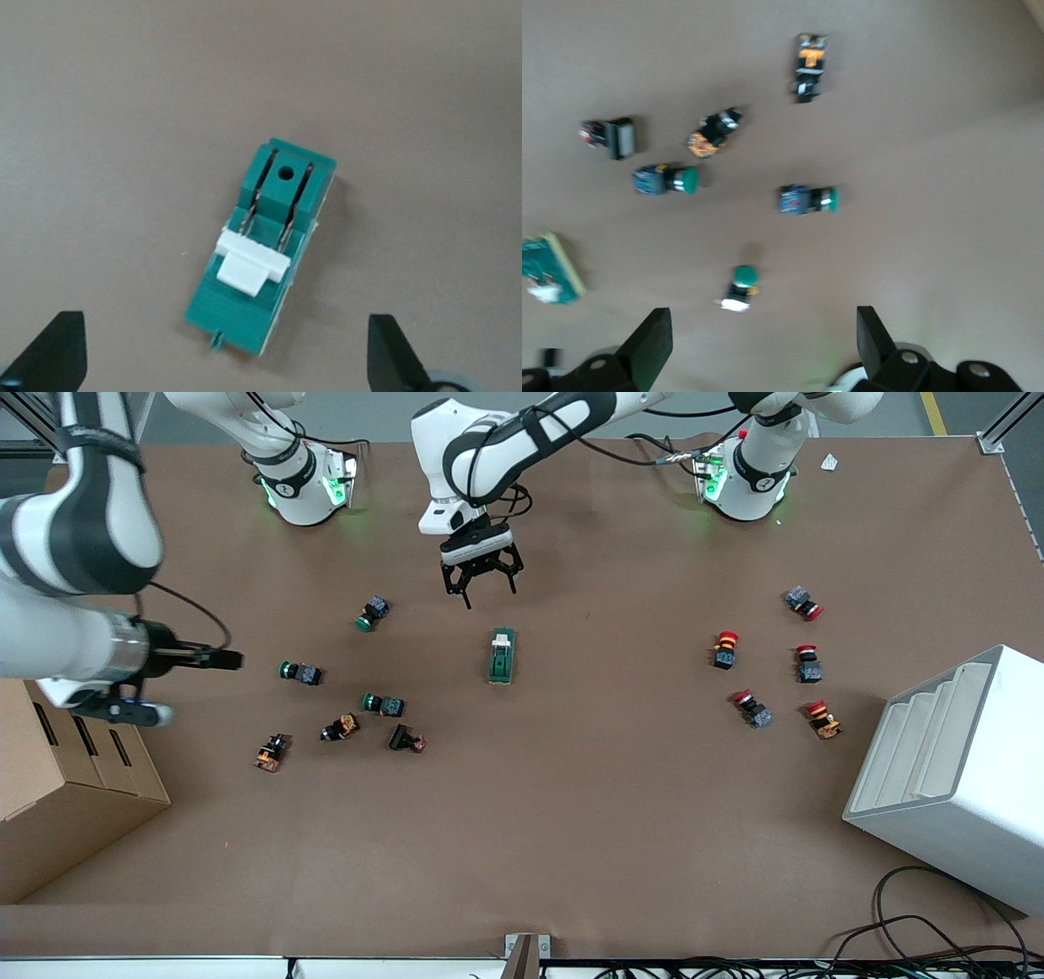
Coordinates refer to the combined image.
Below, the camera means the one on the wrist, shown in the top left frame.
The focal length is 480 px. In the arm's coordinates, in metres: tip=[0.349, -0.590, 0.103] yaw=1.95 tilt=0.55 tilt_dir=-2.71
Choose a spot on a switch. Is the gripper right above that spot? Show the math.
Switch: pixel (265, 253)
Going straight down, the gripper lands at: (247, 362)
Gap right in the picture ≈ 0.013 m
Gap up in the picture ≈ 0.049 m
Picture right, in the arm's axes = (cos(yaw), sin(yaw)) = (cos(1.95), sin(1.95)) = (-0.370, 0.929)
Picture up, in the arm's axes = (-sin(yaw), cos(yaw)) = (-0.929, -0.370)
Move = gap right × picture right + gap up × picture up = 0.013 × (-0.370, 0.929) + 0.049 × (-0.929, -0.370) = (-0.050, -0.006) m
Goal = tip + move = (0.349, -0.590) + (-0.050, -0.006) = (0.299, -0.596) m
Distance to move = √((-0.050)² + (-0.006)²) = 0.050 m
Lined up (within 0.02 m)? 0.050 ≥ 0.02, so no
